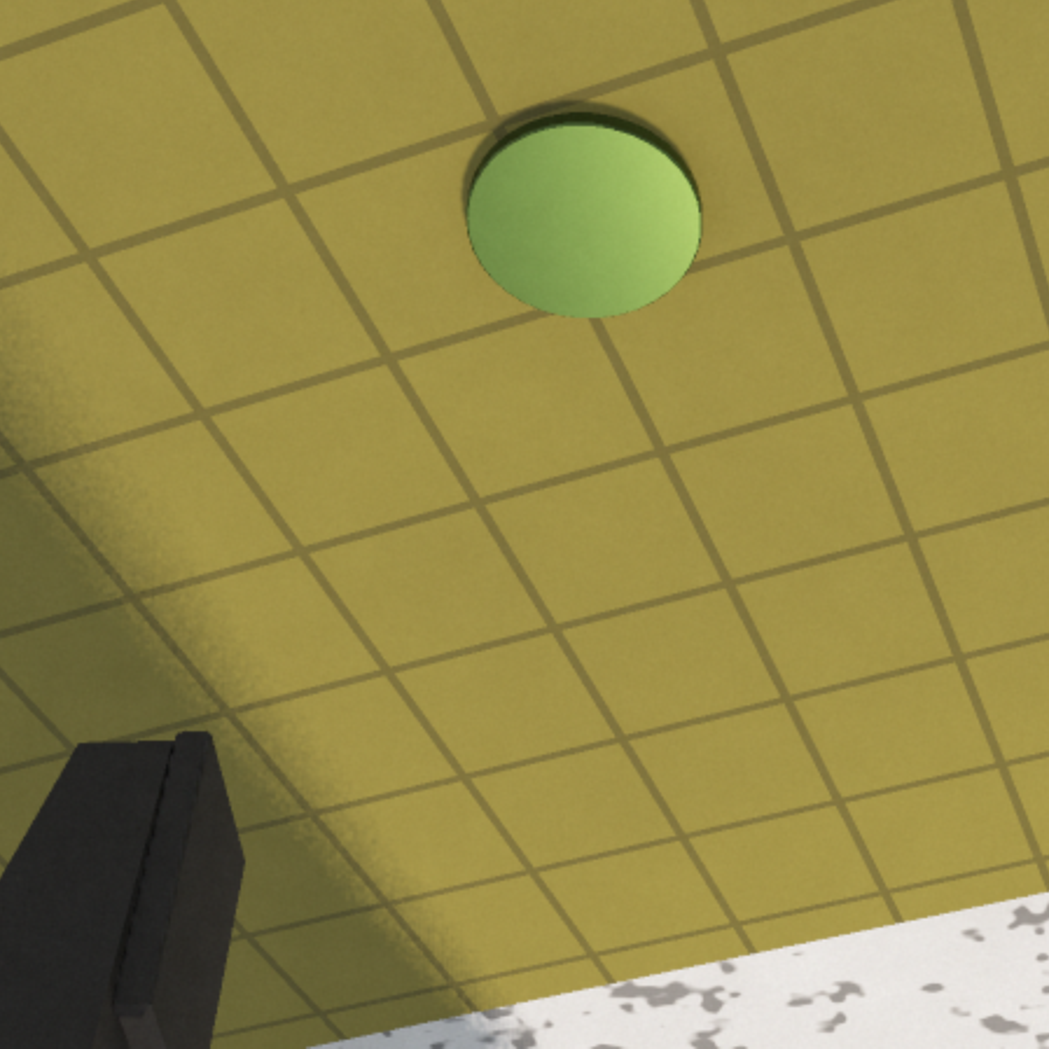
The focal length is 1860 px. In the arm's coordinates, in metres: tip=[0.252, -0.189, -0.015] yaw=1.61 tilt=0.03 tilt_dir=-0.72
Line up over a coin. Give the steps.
Coin: at (585, 216)
Going straight down, the gripper lands at: (783, 209)
Offset right in the image ≈ -0.018 m
Offset up in the image ≈ 0.001 m
Image right, in the arm's axes = (cos(yaw), sin(yaw)) = (cos(1.61), sin(1.61)) = (-0.039, 0.999)
Image up, in the arm's axes = (-sin(yaw), cos(yaw)) = (-0.999, -0.039)
Move = offset right × image right + offset up × image up = -0.018 × (-0.039, 0.999) + 0.001 × (-0.999, -0.039) = (0.000, -0.018) m
New position = tip + move = (0.252, -0.189) + (0.000, -0.018) = (0.252, -0.207) m
Length of the move = √(0.000² + (-0.018)²) = 0.018 m
Lined up before the move (within 0.02 m)? 0.018 < 0.02, so yes
